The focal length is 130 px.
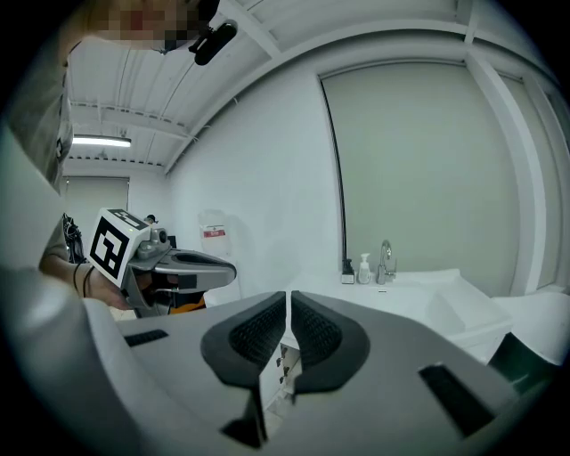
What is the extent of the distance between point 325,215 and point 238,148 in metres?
1.124

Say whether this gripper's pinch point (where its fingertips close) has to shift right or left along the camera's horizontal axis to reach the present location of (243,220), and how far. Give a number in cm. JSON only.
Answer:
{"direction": "left", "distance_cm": 39.5}

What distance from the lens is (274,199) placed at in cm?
103.4

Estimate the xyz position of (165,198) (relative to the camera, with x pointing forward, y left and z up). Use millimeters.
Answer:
(2702, 3062, 725)

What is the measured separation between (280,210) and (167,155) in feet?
10.579

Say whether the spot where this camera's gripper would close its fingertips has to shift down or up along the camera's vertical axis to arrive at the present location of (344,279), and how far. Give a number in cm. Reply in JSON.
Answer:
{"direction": "down", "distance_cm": 23.8}

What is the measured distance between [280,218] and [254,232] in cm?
30.3

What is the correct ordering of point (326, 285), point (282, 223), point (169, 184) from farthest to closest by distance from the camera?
point (169, 184)
point (282, 223)
point (326, 285)

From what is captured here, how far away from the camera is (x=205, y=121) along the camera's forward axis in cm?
143.4

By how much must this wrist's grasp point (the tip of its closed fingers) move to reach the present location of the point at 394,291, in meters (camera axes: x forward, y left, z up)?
(0.429, -0.560, -0.277)

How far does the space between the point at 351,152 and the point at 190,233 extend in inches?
98.57

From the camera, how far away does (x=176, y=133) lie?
1519 millimetres

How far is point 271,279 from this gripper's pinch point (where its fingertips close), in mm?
1090

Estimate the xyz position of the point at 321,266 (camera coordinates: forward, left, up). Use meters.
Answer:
(0.868, -0.234, -0.269)

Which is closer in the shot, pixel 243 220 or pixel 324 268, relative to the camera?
pixel 324 268

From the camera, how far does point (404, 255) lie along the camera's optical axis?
0.701m

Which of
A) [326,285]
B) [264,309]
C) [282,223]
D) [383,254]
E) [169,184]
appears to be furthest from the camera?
[169,184]

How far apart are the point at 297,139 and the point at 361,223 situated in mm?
757

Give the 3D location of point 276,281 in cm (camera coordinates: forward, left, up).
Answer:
(108.2, 8.0, -46.4)

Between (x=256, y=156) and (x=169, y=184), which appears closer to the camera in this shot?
(x=256, y=156)

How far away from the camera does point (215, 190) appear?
1.489 meters

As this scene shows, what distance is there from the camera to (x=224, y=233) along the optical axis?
1.232 meters

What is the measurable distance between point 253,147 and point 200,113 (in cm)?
131.6

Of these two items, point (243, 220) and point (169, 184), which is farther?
point (169, 184)

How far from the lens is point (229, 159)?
1315mm

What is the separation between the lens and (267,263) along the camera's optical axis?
112.0cm

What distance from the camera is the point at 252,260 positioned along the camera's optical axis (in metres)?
1.214
